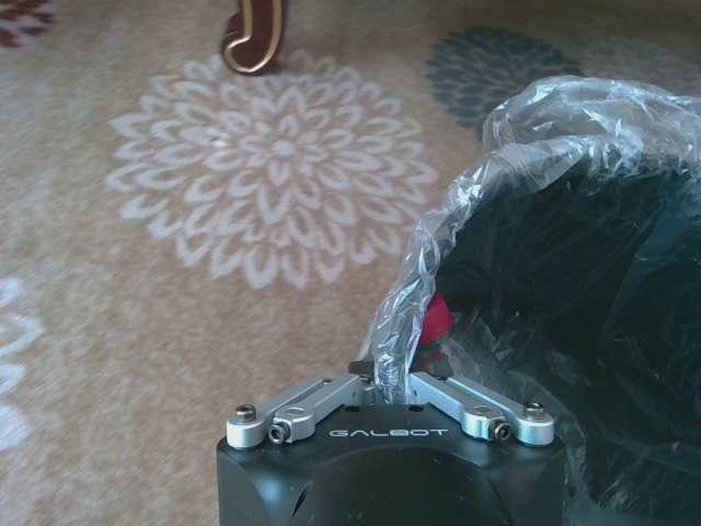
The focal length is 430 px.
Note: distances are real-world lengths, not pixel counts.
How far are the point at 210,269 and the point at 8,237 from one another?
0.727ft

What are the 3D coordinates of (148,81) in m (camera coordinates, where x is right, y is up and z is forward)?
(-0.297, 0.273, 0.623)

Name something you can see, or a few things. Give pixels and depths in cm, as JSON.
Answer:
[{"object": "liner", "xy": [383, 378], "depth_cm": 16.7}]

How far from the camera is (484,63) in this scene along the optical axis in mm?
807

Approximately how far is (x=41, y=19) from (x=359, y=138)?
50.7 cm

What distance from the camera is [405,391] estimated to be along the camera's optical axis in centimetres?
16.6

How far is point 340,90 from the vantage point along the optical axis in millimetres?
694

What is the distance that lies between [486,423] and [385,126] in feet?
2.002

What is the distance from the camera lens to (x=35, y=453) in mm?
387

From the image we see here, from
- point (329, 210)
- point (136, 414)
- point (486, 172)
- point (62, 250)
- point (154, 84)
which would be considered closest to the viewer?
point (486, 172)

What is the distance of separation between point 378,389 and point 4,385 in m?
0.422

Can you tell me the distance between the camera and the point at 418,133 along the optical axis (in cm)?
68.2

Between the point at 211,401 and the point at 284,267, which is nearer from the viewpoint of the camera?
the point at 211,401

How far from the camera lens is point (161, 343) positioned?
0.454 m

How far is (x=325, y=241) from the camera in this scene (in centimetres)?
55.4

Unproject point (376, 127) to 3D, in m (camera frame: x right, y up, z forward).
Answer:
(0.037, 0.220, 0.669)

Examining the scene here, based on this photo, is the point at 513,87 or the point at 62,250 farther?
the point at 513,87

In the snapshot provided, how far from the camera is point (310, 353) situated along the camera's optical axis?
48.1 centimetres
